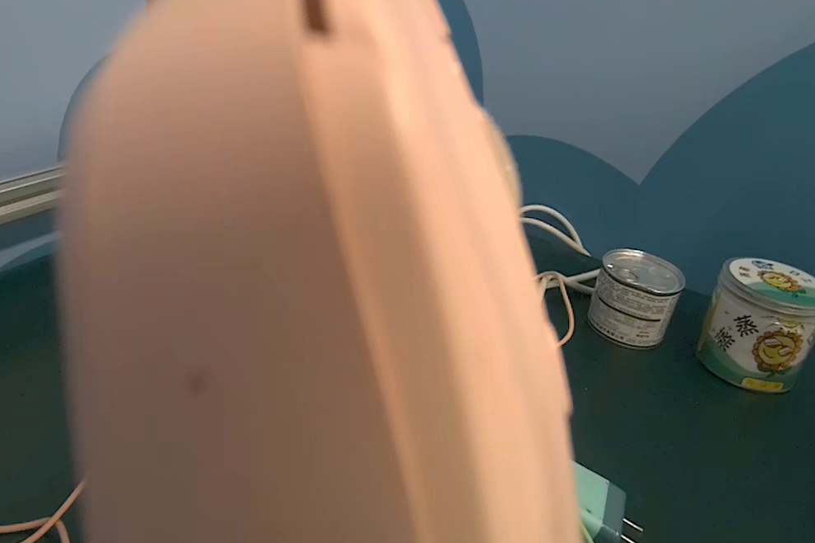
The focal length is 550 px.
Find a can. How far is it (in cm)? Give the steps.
Pixel: (632, 298)
Endpoints: (617, 342), (650, 254)
Apparent span = sqrt((650 - 617)^2 + (342 - 254)^2) = 94 px
Real span ≈ 8.6 cm
Depth = focal length * real span / apparent span = 550 * 8.6 / 94 = 50.3 cm
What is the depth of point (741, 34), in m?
0.560
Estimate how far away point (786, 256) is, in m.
0.598
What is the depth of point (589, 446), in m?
0.409
